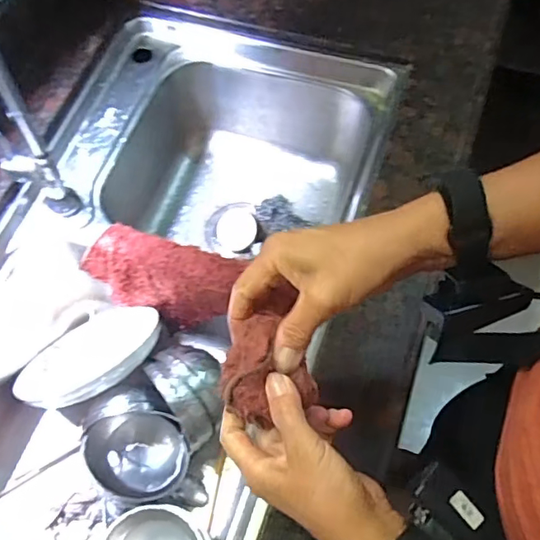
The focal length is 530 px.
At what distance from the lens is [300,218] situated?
84.9 cm

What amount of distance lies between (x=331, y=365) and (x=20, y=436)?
47.8 cm

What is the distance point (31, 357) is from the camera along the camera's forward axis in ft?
2.325

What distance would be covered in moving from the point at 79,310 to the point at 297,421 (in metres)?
0.512

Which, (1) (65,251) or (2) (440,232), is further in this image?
(1) (65,251)

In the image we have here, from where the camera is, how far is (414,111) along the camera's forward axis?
2.362 ft

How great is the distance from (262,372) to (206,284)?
0.279 meters

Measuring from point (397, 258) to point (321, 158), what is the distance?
21.79 inches

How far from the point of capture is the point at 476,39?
2.618 ft

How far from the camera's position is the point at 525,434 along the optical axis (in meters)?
0.393

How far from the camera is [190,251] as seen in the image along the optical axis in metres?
0.654

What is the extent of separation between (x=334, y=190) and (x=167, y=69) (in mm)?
304

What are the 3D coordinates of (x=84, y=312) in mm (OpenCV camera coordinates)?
(-273, 63, 765)

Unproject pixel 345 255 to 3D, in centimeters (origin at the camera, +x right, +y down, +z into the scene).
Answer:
(4.9, -0.7, 36.2)

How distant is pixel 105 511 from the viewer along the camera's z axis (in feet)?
2.114

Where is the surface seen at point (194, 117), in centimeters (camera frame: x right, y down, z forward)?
(-12.4, -24.0, 90.5)

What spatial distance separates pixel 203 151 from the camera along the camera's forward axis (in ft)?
3.017

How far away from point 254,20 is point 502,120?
2.297 ft

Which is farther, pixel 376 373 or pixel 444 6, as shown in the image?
pixel 444 6

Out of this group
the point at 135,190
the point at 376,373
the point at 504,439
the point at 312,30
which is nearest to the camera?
the point at 504,439

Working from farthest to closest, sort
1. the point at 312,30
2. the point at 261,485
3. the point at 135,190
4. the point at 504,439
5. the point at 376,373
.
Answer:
the point at 135,190
the point at 312,30
the point at 376,373
the point at 504,439
the point at 261,485

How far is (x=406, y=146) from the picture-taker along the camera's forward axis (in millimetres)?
697

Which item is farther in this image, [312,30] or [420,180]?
[312,30]
